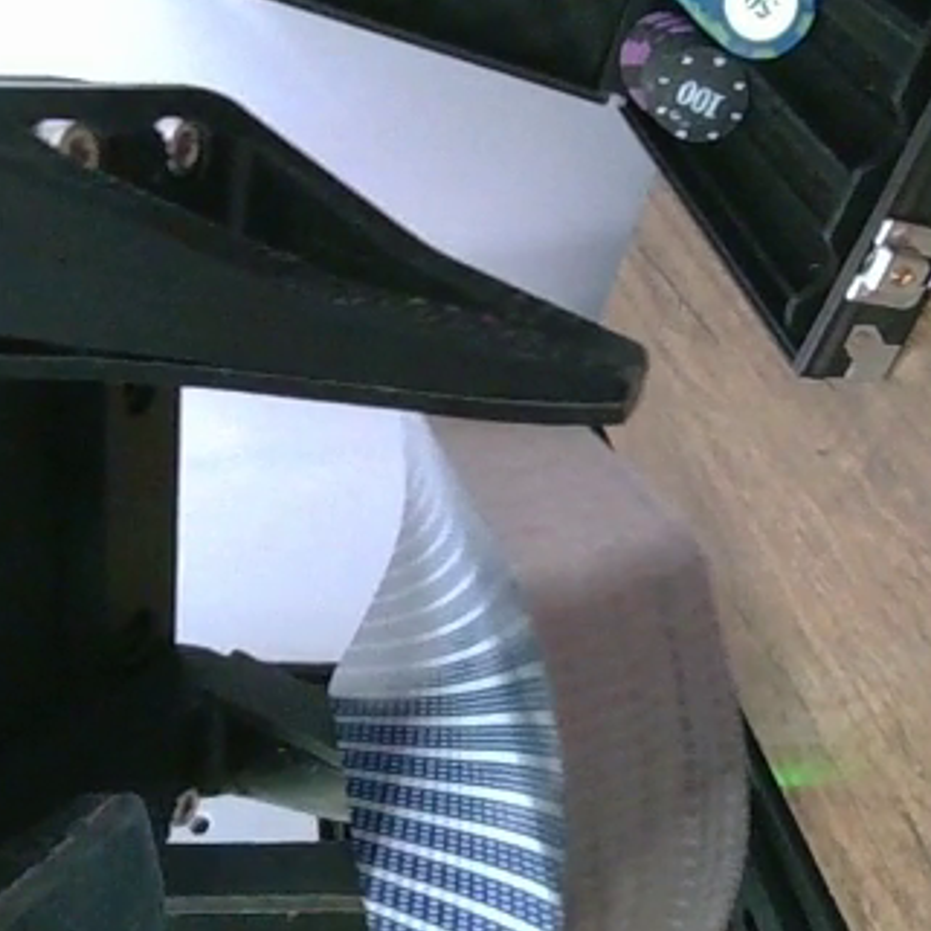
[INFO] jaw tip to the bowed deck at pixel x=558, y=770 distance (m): 0.015
